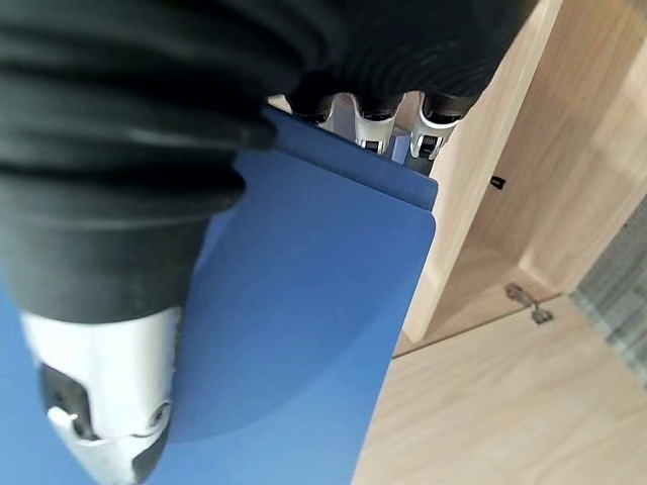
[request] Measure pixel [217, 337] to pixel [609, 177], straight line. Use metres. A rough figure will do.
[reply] 0.74
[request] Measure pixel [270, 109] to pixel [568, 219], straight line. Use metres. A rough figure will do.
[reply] 0.76
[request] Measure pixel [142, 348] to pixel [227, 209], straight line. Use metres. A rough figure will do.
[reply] 0.04
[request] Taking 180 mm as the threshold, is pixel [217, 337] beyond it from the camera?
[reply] no
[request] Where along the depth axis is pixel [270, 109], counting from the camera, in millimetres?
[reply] 87
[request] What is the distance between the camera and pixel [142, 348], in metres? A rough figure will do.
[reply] 0.07
